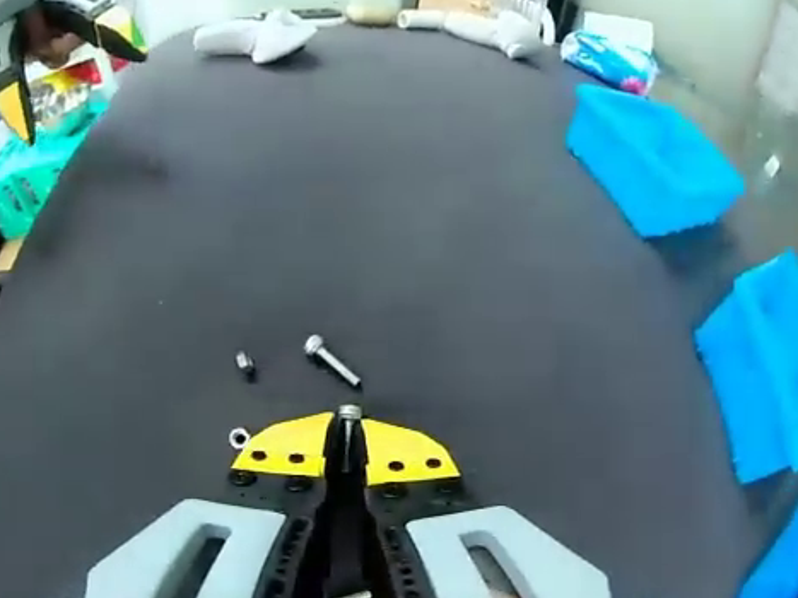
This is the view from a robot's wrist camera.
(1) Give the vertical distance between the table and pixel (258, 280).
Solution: around 0 millimetres
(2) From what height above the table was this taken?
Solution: around 135 millimetres
